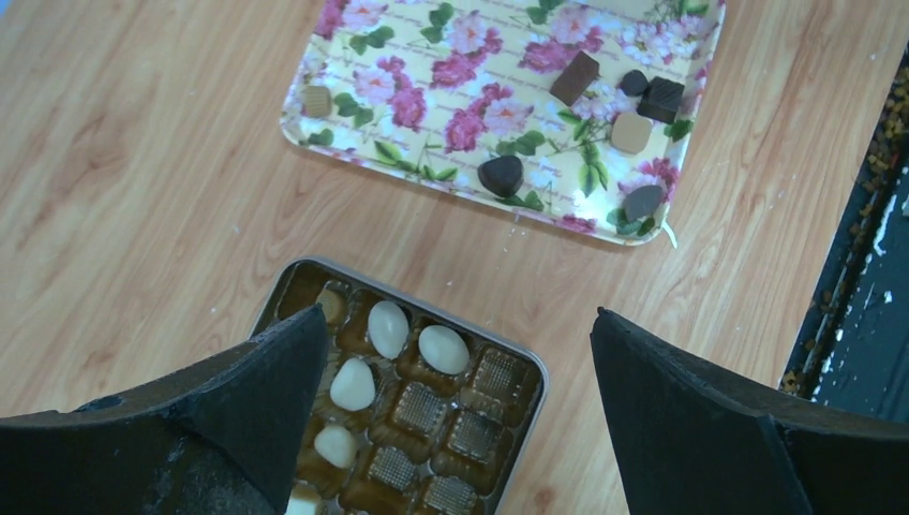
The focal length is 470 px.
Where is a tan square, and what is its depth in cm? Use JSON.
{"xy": [632, 128], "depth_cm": 33.5}
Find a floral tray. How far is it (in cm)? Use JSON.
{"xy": [436, 72], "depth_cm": 36.2}
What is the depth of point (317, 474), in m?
0.305
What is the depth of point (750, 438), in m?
0.069
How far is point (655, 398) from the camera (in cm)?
10.2
